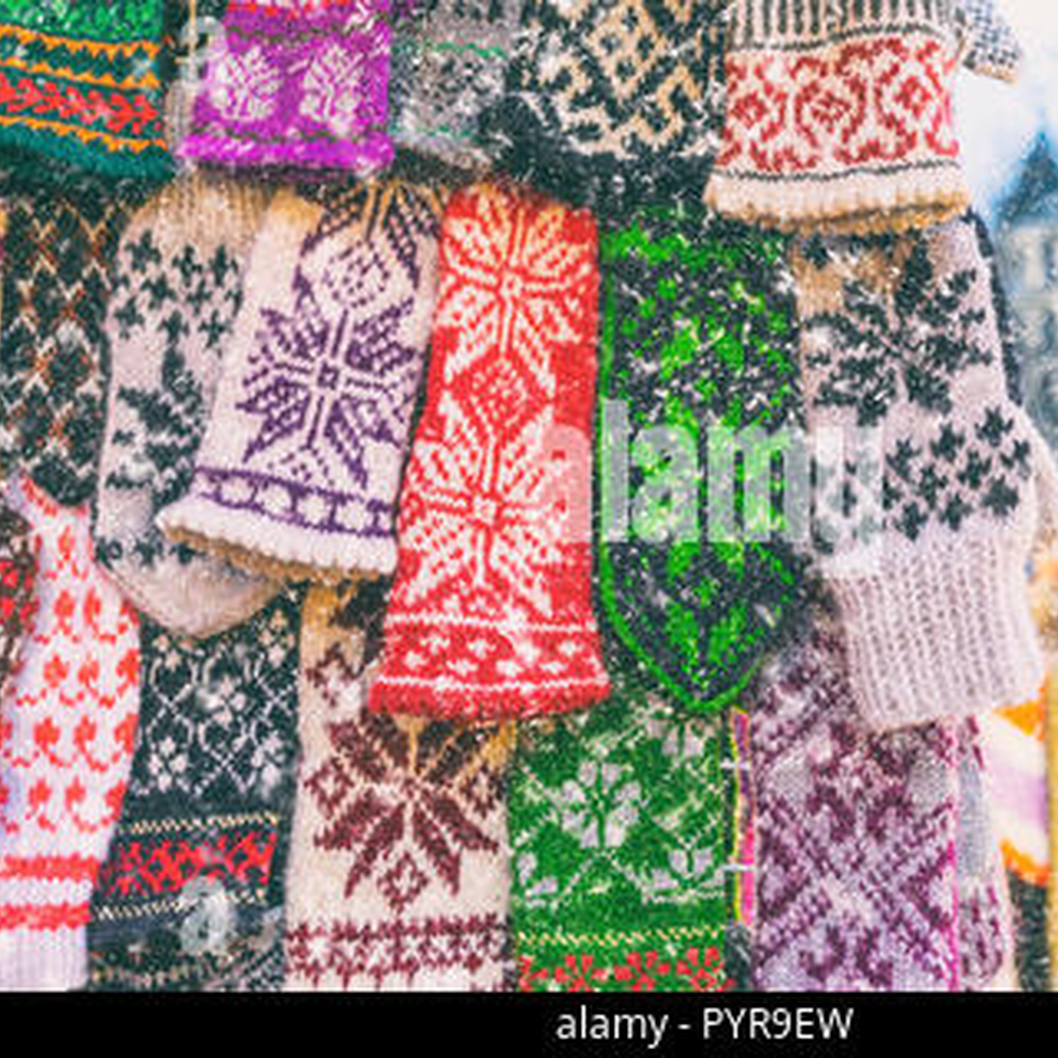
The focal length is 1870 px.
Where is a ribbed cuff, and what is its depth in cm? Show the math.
Location: (940, 636)
Endpoints: (851, 662), (1026, 610)
Size in the image = sqrt((1026 - 851)^2 + (662 - 610)^2) = 183 px
Physical size: about 8.1 cm
Distance = focal length * physical size / size in the image = 1870 * 8.1 / 183 = 82.8 cm
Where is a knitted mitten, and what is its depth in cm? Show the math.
Location: (504, 474)
Endpoints: (484, 719), (524, 190)
Size in the image = sqrt((524 - 484)^2 + (719 - 190)^2) = 531 px
Physical size: about 23.5 cm
Distance = focal length * physical size / size in the image = 1870 * 23.5 / 531 = 82.8 cm
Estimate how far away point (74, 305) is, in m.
0.85
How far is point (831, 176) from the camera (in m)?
0.81
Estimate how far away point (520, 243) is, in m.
0.85
